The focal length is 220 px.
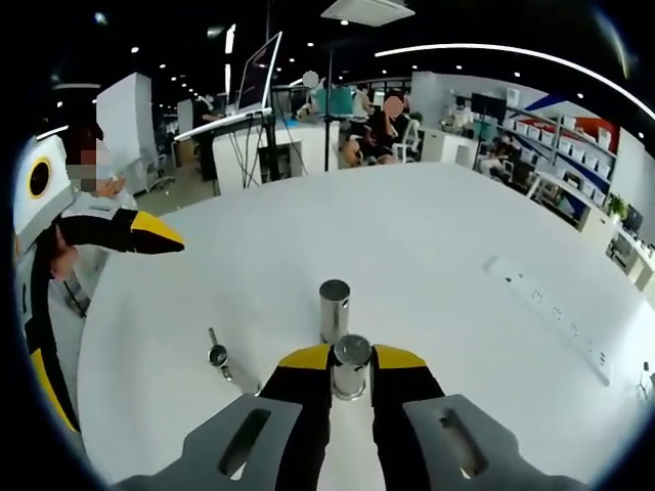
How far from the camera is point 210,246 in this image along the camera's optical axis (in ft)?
0.902

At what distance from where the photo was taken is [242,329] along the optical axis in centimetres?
17.4

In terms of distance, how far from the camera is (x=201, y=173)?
3.104 metres

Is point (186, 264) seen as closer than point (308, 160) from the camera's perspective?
Yes

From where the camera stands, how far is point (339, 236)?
0.300 meters

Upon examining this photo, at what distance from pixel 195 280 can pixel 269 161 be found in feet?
2.046

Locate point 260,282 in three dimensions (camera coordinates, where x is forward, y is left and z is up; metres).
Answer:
(0.224, 0.089, -0.036)

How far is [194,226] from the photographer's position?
1.050 ft

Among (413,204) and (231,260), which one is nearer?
(231,260)

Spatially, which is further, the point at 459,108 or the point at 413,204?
the point at 459,108

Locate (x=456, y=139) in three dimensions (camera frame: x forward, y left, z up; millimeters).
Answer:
(2646, -1734, 1662)

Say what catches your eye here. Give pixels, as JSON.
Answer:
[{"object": "white power strip", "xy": [542, 308]}]

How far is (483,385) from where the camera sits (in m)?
0.128

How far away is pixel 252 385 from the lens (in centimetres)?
12.2

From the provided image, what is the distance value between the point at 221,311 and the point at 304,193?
298mm

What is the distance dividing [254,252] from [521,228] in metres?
0.523

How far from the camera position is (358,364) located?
9.9 cm

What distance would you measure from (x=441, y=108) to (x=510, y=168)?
220.4 cm
